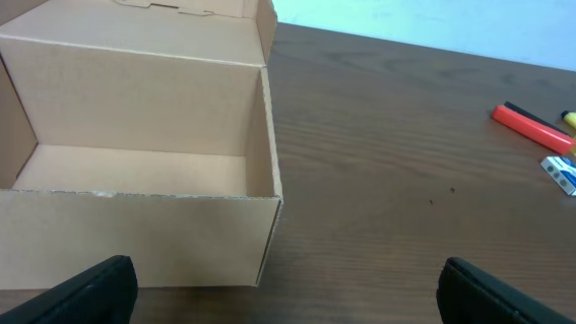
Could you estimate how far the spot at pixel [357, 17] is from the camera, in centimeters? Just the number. 58.5
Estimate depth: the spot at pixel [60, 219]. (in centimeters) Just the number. 16.4
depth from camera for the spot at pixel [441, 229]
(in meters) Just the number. 0.308
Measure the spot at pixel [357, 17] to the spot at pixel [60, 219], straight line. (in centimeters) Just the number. 56.2
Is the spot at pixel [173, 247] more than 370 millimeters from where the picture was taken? No
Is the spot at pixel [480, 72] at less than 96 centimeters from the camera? Yes
